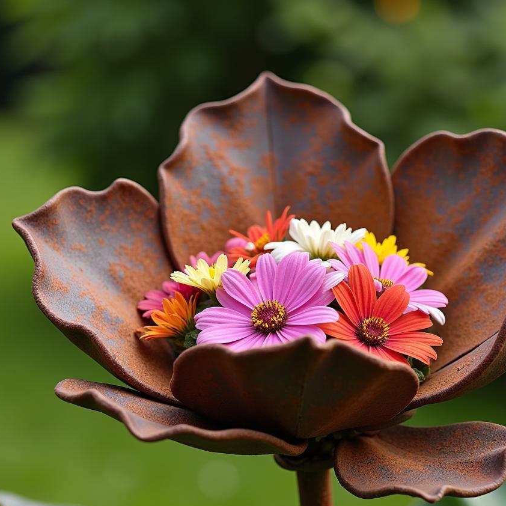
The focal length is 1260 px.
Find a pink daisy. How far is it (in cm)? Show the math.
Location: (270, 304)
Edges: (199, 329), (341, 279)
Size in the image = sqrt((341 - 199)**2 + (329 - 279)**2) = 151 px
True size ~ 7.0 cm
Distance = focal length * true size / size in the image = 1260 * 7.0 / 151 = 58.4 cm
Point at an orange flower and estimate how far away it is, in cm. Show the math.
Location: (380, 320)
Edges: (332, 289), (435, 357)
Size in the image = sqrt((435 - 332)**2 + (357 - 289)**2) = 123 px
True size ~ 5.7 cm
Distance = focal length * true size / size in the image = 1260 * 5.7 / 123 = 58.4 cm
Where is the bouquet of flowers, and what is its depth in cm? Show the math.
Location: (300, 293)
Edges: (150, 291), (446, 298)
Size in the image = sqrt((446 - 150)**2 + (298 - 291)**2) = 296 px
True size ~ 13.8 cm
Distance = focal length * true size / size in the image = 1260 * 13.8 / 296 = 58.7 cm
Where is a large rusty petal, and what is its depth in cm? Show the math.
Location: (292, 387)
Edges: (172, 383), (415, 390)
Size in the image = sqrt((415 - 172)**2 + (390 - 383)**2) = 243 px
True size ~ 10.4 cm
Distance = focal length * true size / size in the image = 1260 * 10.4 / 243 = 53.9 cm
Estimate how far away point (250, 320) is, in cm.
58.0
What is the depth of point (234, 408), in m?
0.553
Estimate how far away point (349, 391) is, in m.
0.530
